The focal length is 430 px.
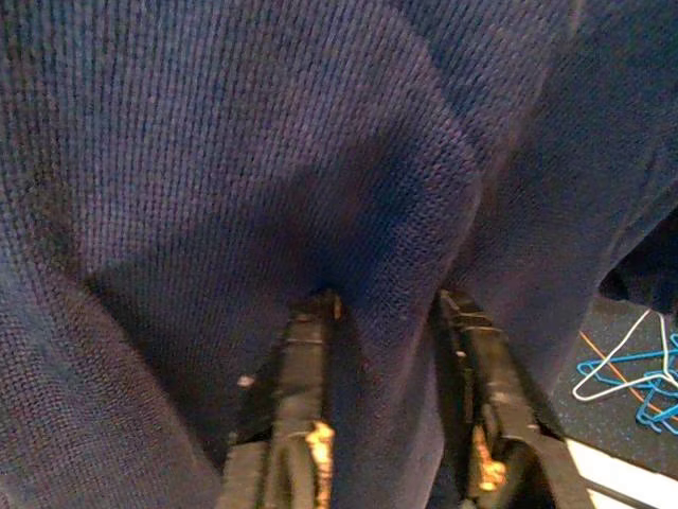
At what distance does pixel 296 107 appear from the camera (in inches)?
2.87

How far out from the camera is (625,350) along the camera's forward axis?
36.01 inches

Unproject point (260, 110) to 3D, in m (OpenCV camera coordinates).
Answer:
(-0.014, -0.023, 0.071)

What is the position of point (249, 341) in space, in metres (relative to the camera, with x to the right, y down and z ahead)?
(-0.021, 0.021, 0.096)

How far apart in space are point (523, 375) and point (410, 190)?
39mm

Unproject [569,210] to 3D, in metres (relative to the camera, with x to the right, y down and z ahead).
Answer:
(0.057, -0.010, 0.107)

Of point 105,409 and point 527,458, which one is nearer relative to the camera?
point 527,458

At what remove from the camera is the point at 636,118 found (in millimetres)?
96

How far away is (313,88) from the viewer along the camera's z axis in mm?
72

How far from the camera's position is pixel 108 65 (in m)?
0.06

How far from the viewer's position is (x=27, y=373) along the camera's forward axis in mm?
74

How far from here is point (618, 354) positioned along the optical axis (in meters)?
0.91

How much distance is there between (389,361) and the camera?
0.10 metres

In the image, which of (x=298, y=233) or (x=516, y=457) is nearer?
(x=516, y=457)

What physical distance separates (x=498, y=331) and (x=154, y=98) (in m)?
0.07

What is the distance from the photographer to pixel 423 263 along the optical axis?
0.09m

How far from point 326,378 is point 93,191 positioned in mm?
51

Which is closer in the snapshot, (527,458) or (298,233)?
(527,458)

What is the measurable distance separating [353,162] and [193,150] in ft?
0.10

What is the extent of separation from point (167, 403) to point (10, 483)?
32 millimetres

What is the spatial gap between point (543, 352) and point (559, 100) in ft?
0.26
